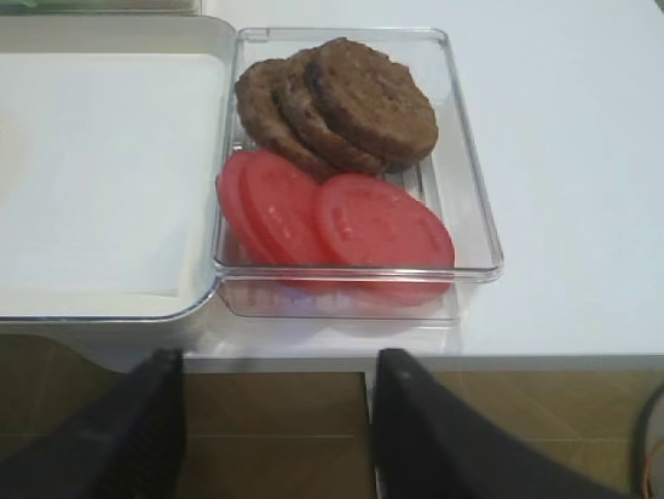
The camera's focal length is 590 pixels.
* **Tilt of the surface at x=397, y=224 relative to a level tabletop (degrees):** 18
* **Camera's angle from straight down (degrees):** 38
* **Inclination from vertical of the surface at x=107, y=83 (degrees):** 89
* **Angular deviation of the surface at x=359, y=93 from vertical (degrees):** 56
